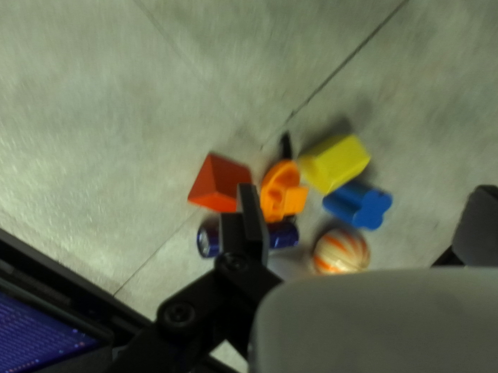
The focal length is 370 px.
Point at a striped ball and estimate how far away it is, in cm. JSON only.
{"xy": [341, 251], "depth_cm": 33.1}
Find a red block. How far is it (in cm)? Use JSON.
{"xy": [216, 180], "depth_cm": 26.6}
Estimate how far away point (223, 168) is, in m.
0.28
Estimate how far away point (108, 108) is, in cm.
24.5
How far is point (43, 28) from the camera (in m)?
0.22
